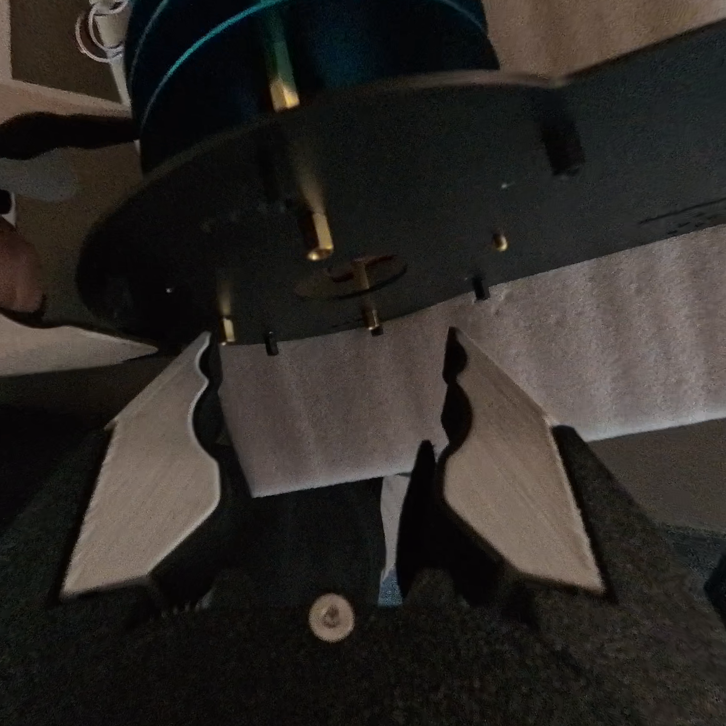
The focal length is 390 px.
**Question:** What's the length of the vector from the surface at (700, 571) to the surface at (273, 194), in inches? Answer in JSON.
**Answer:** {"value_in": 66.7}

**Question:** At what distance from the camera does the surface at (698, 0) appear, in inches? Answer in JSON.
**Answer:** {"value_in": 6.7}

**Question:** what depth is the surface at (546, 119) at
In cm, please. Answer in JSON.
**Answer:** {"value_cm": 7.2}

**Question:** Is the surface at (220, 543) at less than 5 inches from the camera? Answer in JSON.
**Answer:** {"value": true}

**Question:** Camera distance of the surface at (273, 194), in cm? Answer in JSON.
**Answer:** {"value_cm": 6.4}

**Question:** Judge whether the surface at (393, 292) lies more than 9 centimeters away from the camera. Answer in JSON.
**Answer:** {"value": true}

